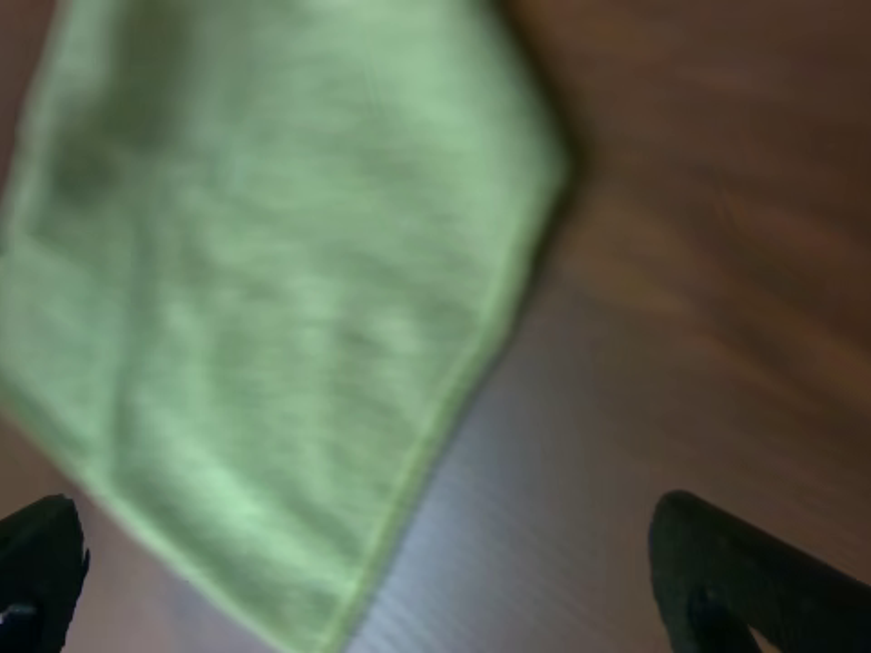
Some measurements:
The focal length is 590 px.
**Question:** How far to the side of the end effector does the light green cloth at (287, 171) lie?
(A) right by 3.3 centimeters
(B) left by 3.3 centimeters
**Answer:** B

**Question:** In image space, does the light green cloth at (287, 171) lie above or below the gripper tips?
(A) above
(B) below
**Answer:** A

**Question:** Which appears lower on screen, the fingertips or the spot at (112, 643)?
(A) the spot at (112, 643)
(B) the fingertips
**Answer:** A

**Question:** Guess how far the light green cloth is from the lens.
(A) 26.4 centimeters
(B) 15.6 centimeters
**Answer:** A

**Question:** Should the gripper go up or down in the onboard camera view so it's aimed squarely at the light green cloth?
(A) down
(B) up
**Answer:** B

